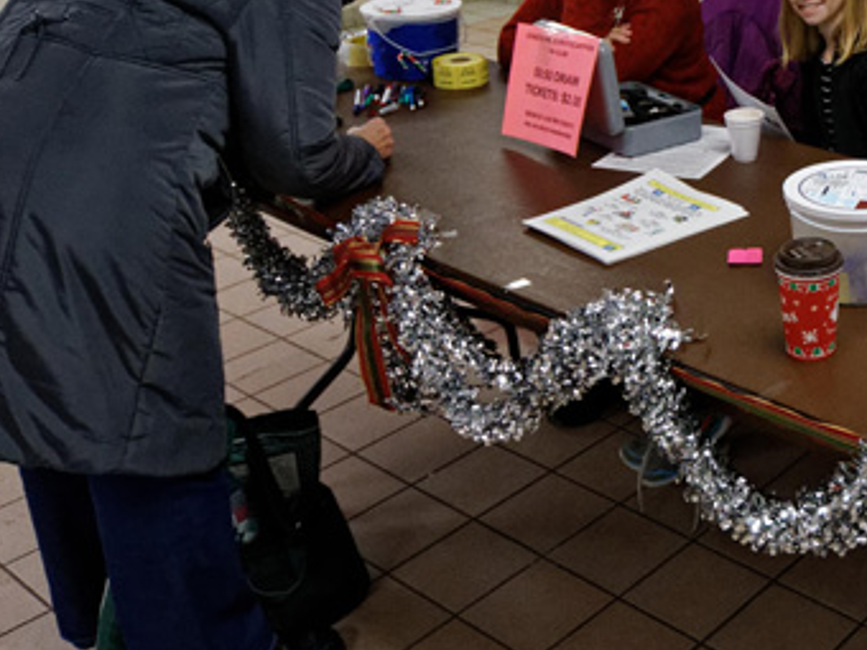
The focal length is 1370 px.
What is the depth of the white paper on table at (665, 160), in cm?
282.3
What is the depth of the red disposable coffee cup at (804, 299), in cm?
196.1
